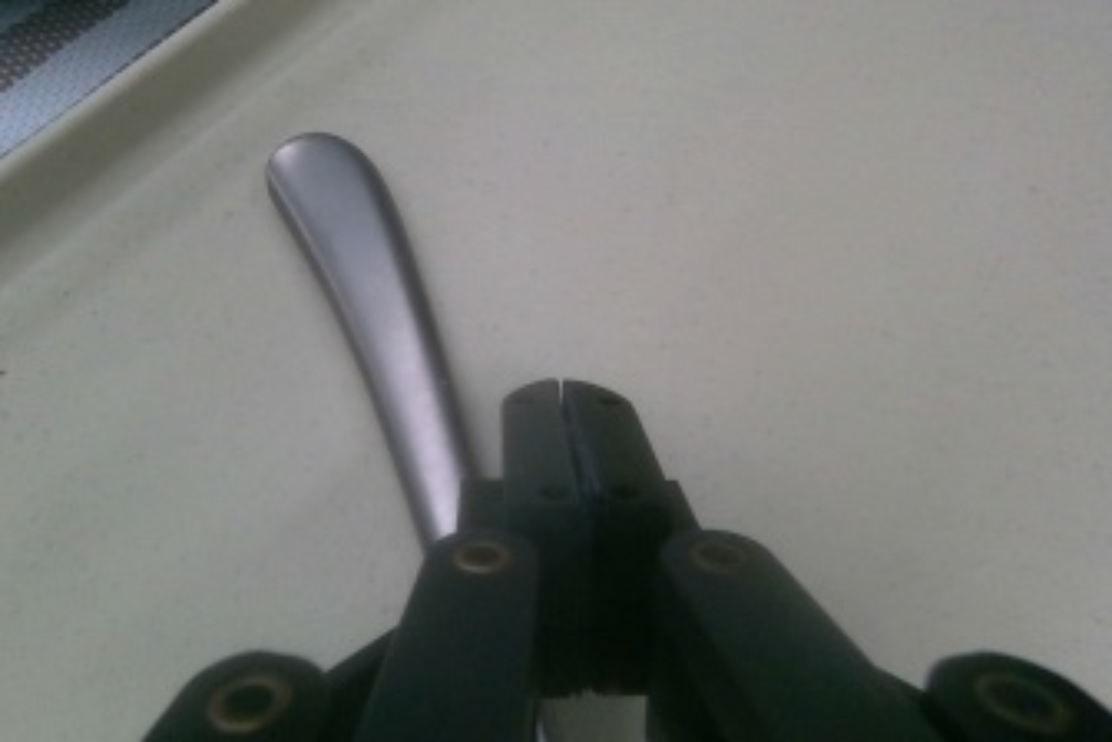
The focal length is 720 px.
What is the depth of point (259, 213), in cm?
12.2
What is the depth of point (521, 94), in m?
0.13
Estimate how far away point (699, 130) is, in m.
0.13
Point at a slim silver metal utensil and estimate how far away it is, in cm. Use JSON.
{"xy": [332, 197], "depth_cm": 12.1}
